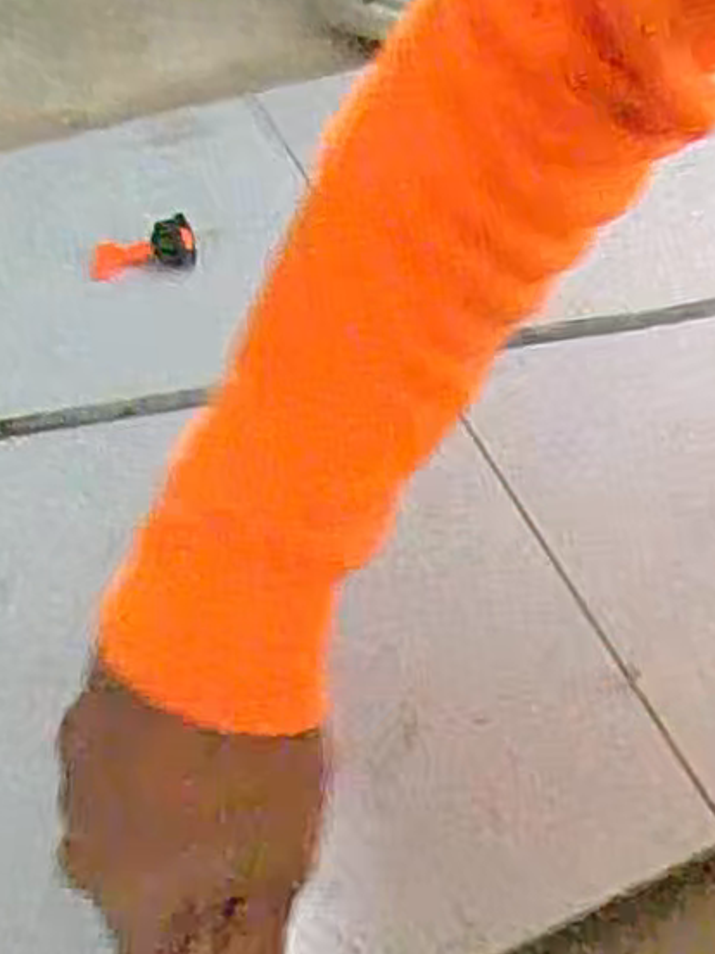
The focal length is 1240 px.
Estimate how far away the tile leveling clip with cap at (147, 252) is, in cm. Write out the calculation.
Edge pixels: (89, 263), (197, 248)
Physical size ≈ 6.8 cm
Size in the image = √((197 - 89)² + (263 - 248)²) = 109 px
Distance from the camera = focal length × physical size / size in the image = 1240 × 6.8 / 109 = 77.4 cm
